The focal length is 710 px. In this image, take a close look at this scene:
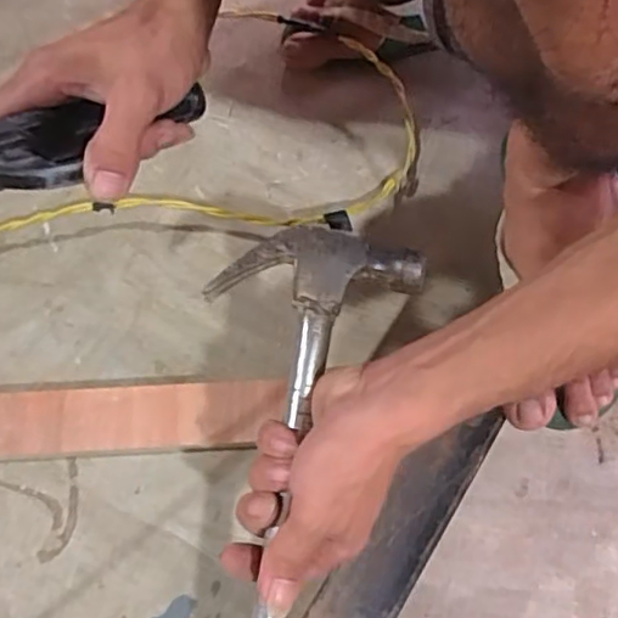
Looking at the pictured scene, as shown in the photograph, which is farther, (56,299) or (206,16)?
(56,299)

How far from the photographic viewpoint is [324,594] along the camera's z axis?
454 mm

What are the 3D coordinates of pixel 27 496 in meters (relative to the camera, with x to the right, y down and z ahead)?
(-0.219, 0.148, 0.591)

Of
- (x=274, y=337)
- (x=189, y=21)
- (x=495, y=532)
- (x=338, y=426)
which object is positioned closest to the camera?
(x=338, y=426)

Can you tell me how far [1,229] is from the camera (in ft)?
2.159

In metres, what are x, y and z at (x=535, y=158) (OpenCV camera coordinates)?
(0.147, -0.098, 0.449)

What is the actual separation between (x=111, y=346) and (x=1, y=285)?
0.118m

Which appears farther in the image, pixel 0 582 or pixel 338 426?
pixel 0 582

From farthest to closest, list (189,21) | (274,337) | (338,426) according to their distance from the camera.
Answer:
(274,337), (189,21), (338,426)

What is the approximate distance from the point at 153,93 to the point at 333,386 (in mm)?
188

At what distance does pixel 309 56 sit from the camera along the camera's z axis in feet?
2.326

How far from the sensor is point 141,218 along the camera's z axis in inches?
26.43

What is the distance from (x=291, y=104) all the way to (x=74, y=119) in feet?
1.032

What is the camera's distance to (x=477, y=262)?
2.046 feet

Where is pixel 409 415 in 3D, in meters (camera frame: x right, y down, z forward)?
(0.053, 0.056, 0.373)

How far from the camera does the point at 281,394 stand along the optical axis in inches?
22.95

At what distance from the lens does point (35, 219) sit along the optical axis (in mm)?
653

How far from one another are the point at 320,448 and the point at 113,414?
26.4 cm

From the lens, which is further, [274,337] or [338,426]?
[274,337]

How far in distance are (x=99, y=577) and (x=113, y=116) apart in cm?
35.7

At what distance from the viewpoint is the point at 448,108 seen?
685 mm

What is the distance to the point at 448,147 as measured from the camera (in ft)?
2.197

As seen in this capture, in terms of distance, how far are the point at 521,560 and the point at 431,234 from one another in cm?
28.8
